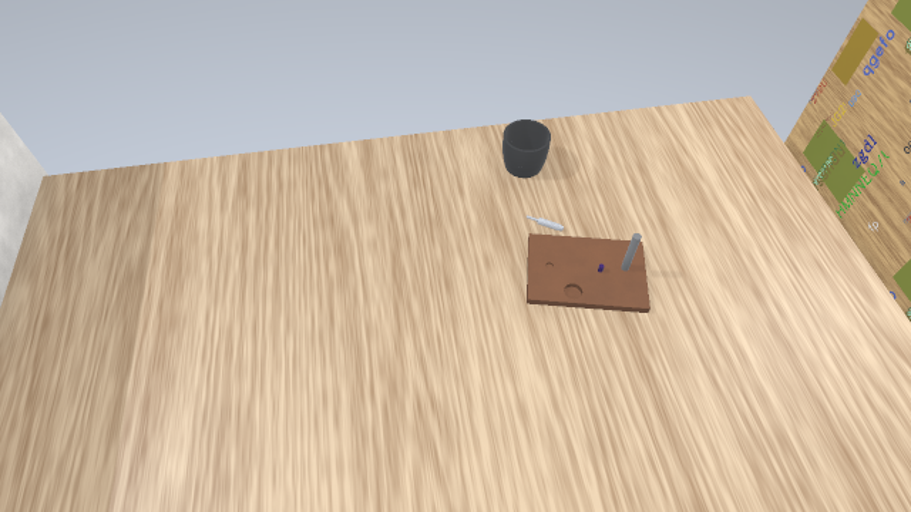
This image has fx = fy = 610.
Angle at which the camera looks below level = 54 deg
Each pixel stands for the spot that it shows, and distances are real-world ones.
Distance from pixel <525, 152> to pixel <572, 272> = 18.6 cm
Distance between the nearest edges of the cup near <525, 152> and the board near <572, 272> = 10.9 cm
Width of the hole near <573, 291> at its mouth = 2.3 cm
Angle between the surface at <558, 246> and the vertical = 90 deg
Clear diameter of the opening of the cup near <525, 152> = 6.2 cm
